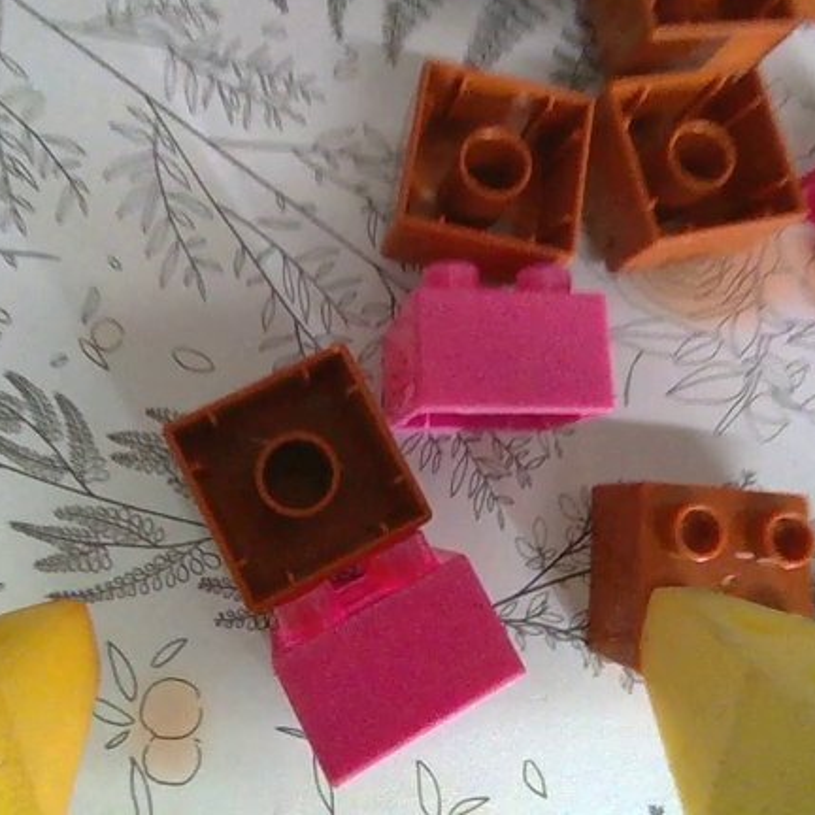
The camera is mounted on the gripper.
Tap the orange-brown lego seen at (736, 542) on its left side, camera view. Does the orange-brown lego seen at (736, 542) end up closer or farther, relative to the orange lego seen at (489, 200)?
a) closer b) farther
=> b
Seen from the camera, which direction should I sweep my arm to get from the orange lego seen at (489, 200) over to the orange-brown lego seen at (736, 542): right or left?
a) left b) right
=> b
